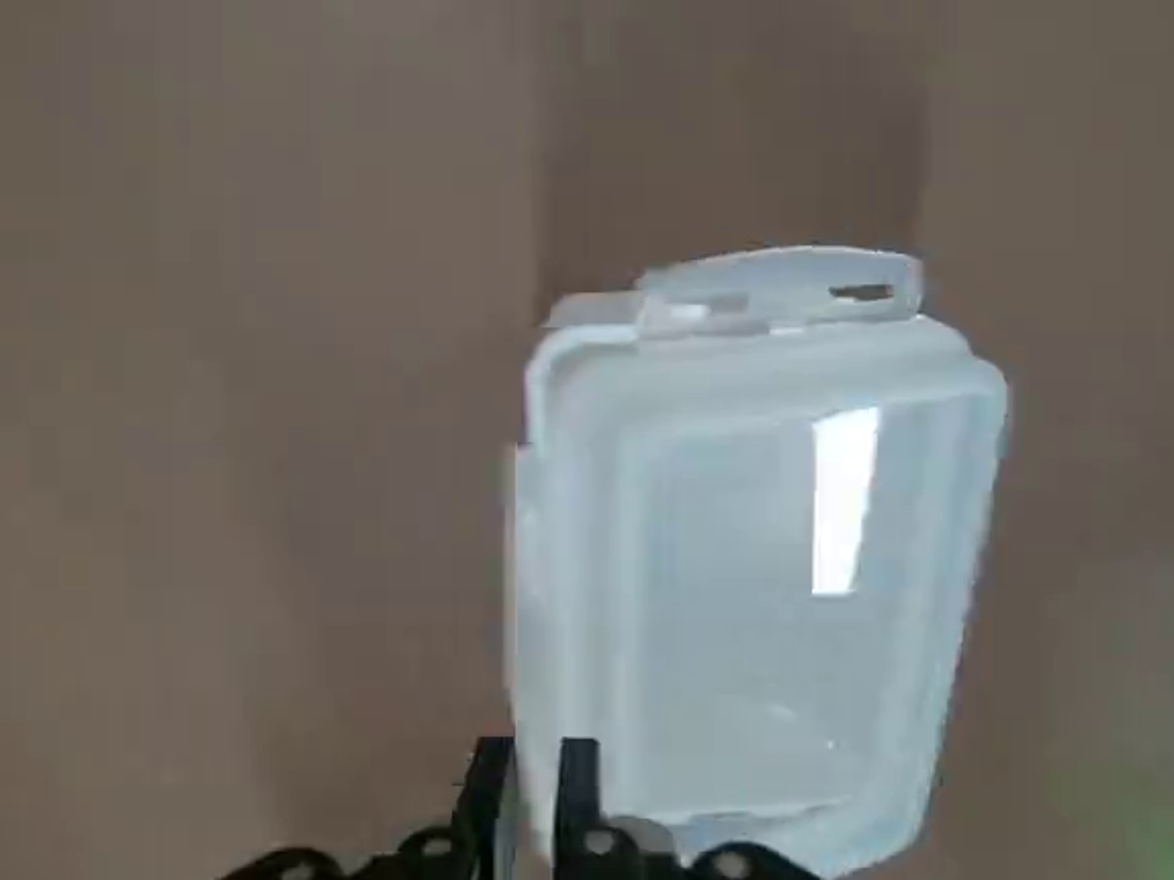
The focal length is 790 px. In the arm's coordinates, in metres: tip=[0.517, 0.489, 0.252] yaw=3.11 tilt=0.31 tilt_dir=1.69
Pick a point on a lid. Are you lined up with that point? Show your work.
Lid: at (757, 461)
Spot straight below the gripper: (543, 504)
Offset right in the image ≈ 0.086 m
Offset up in the image ≈ -0.007 m (measured in the arm's xy plane; from this camera angle, the point appears above the landing spot)
Image right, in the arm's axes = (cos(yaw), sin(yaw)) = (cos(3.11), sin(3.11)) = (-1.000, 0.032)
Image up, in the arm's axes = (-sin(yaw), cos(yaw)) = (-0.032, -1.000)
Move = offset right × image right + offset up × image up = 0.086 × (-1.000, 0.032) + (-0.007) × (-0.032, -1.000) = (-0.086, 0.010) m
Goal = tip + move = (0.517, 0.489) + (-0.086, 0.010) = (0.431, 0.499) m
Distance to move = √((-0.086)² + 0.010²) = 0.087 m
Lined up (within 0.02 m)? 0.087 ≥ 0.02, so no
